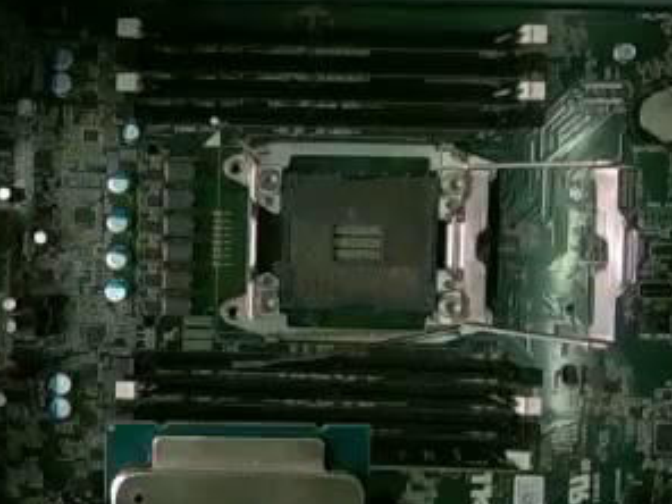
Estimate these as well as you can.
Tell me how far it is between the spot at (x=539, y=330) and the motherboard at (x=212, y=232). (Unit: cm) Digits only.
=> 13.0
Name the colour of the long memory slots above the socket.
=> Black.
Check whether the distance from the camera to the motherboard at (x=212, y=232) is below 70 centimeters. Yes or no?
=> Yes
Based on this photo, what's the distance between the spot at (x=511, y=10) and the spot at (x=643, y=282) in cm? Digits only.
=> 11.4
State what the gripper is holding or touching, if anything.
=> Possibly the metal-topped chip at the bottom edge, but no gripper fingers are visible.
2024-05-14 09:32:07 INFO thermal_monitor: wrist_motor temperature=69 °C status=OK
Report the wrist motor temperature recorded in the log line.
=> The wrist motor temperature was 69 °C.
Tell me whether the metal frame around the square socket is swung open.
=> Yes, it's open.
